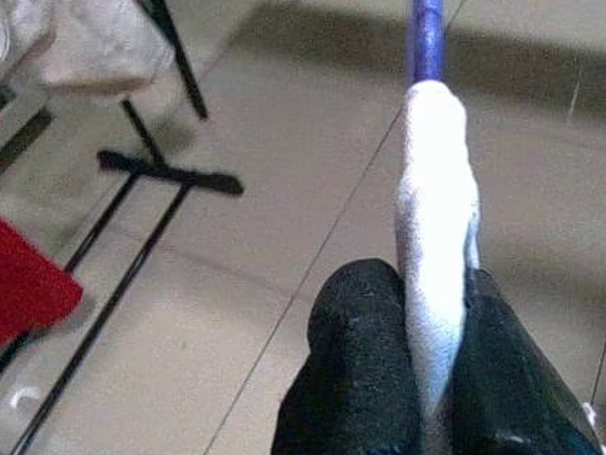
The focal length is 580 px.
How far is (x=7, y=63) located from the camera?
884 millimetres

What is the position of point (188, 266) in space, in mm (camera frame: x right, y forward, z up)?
(-223, 1169, -79)

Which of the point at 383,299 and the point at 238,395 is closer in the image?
the point at 383,299

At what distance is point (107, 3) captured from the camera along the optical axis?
890 mm

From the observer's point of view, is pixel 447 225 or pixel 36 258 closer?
pixel 447 225

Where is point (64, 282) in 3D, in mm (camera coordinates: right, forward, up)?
(-399, 1016, -94)

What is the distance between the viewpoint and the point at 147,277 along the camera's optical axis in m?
1.173

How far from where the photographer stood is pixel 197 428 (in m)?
0.983

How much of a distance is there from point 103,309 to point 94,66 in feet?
1.521

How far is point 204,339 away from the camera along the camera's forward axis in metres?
1.069

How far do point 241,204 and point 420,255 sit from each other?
1.168m

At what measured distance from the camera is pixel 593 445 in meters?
0.060

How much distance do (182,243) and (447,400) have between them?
116.6cm

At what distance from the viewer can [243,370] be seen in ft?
3.343

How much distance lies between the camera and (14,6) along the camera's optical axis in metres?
0.860

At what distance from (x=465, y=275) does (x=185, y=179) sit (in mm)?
1232

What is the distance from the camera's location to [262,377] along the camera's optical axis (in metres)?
1.006

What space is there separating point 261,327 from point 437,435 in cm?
101.0

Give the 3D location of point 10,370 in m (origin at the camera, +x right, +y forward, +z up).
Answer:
(-0.544, 1.133, -0.269)
